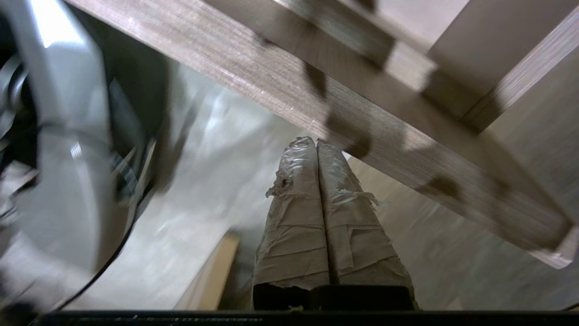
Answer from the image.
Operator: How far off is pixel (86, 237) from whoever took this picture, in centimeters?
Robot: 49 centimeters.
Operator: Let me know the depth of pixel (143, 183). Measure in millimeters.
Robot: 544 millimeters.
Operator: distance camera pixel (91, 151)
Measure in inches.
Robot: 16 inches.
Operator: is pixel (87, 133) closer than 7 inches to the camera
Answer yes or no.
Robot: No.
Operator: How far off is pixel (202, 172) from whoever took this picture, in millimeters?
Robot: 696 millimeters.
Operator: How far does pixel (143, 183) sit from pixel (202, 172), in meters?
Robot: 0.17 meters.
